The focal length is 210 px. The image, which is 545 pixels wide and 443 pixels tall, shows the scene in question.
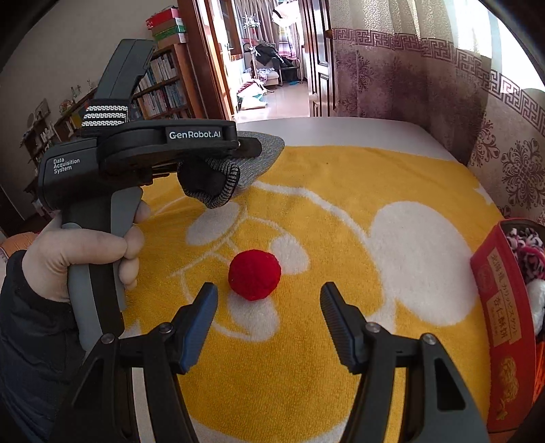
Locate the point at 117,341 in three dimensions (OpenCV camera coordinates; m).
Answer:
(-0.064, 0.046, 0.062)

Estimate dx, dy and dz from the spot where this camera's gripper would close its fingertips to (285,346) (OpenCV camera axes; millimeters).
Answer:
(12, 48, 9)

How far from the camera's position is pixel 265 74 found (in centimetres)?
315.6

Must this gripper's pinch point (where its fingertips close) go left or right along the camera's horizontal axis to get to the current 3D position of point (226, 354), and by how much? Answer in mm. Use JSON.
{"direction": "left", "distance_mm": 33}

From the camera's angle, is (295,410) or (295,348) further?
(295,348)

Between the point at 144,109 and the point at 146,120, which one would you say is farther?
the point at 144,109

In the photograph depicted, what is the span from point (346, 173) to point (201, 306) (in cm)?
25.4

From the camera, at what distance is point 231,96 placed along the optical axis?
2398 mm

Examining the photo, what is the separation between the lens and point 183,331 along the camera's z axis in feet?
0.25

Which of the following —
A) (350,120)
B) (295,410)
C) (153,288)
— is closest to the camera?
(295,410)

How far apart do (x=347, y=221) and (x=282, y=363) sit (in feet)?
0.50

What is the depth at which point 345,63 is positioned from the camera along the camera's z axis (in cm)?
50.8

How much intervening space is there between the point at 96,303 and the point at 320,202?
0.24 m

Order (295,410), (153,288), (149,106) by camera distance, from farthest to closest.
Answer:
(149,106) → (153,288) → (295,410)

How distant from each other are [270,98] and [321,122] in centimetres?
332.2

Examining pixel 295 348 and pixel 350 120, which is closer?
pixel 295 348

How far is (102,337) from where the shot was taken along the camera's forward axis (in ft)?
0.20

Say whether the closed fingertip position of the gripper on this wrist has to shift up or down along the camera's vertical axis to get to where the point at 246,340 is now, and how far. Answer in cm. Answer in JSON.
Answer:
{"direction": "down", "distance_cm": 4.7}

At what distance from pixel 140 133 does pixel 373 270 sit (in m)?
0.20

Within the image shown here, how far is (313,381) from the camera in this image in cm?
11.7

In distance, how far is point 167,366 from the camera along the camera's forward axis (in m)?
0.05

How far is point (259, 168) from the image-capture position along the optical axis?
0.596 feet

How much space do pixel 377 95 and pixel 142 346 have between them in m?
0.66

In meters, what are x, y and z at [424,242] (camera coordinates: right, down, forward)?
(0.165, 0.010, 0.176)

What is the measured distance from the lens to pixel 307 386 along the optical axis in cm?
11.5

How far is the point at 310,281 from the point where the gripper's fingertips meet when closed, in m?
0.06

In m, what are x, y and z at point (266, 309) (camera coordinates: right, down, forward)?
(-0.002, 0.062, 0.161)
